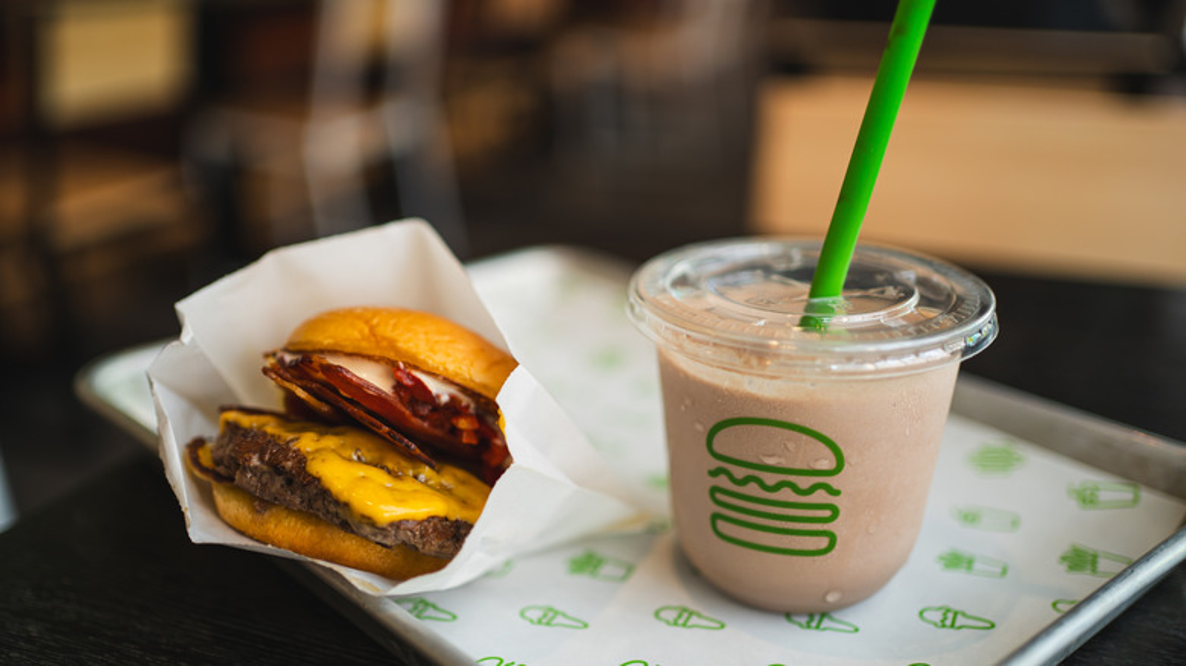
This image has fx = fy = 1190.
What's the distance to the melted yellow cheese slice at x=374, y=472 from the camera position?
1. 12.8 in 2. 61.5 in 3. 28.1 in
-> 1. 12.8 in
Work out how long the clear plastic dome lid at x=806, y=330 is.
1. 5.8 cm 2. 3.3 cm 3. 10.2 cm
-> 3. 10.2 cm
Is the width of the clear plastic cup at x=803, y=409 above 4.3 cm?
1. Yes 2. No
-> 1. Yes
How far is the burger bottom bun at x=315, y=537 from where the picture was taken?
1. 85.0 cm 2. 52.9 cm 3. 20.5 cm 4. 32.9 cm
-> 4. 32.9 cm
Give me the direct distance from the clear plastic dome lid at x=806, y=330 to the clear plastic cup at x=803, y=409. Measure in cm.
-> 2.1 cm
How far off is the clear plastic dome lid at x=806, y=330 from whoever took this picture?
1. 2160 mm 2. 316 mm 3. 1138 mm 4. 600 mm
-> 2. 316 mm
